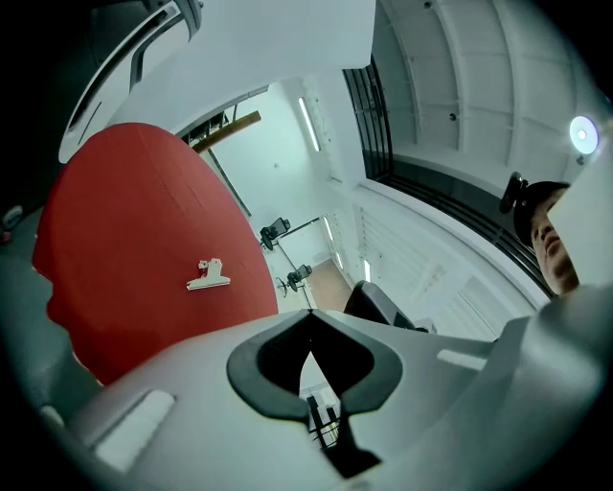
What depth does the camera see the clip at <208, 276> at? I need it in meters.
Estimated at 0.37 m.

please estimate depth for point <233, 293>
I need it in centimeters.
Maybe 46 cm.

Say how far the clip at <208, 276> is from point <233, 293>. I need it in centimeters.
The distance is about 12 cm.

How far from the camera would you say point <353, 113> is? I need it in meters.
It's roughly 1.95 m from the lens.

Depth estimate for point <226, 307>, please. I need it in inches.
The depth is 15 in.

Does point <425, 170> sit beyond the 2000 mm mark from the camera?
Yes.

